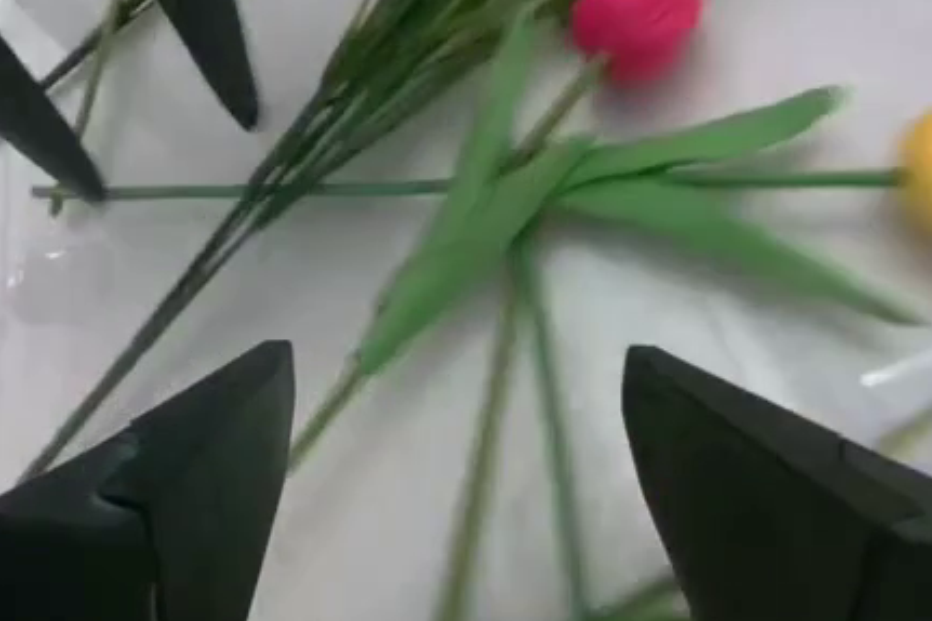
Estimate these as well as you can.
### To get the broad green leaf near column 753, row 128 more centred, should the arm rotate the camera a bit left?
no

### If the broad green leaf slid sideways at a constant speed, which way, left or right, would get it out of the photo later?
left

